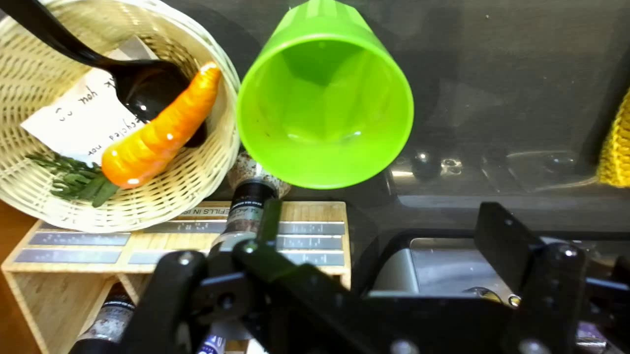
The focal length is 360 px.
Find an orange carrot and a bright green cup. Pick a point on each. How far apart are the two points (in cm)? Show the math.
Orange carrot: at (139, 156), depth ≈ 25.8 cm
Bright green cup: at (325, 111), depth ≈ 26.2 cm
Offset across the image ≈ 13.7 cm
Depth offset = 26.2 - 25.8 = 0.4 cm
Total distance = √(offset across the image² + depth offset²) = √(13.7² + 0.4²) = 13.7 cm
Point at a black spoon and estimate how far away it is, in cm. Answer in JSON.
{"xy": [151, 81], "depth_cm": 25.6}
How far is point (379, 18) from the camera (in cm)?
25.2
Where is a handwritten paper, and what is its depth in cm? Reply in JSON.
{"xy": [86, 121], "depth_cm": 29.2}
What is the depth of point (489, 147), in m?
0.318
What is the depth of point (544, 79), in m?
0.277
